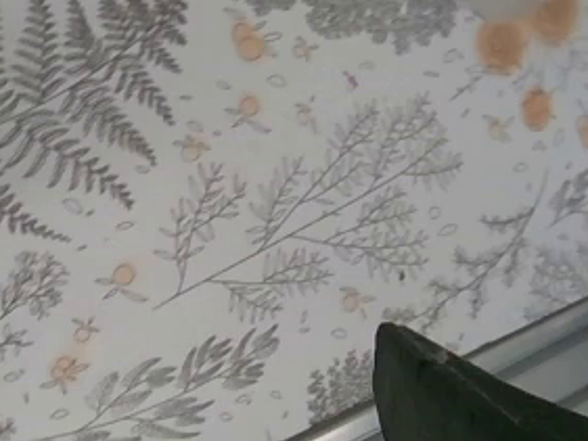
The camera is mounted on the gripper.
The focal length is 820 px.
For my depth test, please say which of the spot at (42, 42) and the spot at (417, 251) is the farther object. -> spot at (417, 251)
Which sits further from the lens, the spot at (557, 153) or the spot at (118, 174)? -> spot at (557, 153)
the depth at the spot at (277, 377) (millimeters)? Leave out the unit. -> 347
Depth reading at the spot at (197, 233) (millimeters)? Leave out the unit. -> 329
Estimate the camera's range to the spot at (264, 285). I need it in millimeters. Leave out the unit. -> 346
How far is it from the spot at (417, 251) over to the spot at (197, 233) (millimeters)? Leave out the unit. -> 113
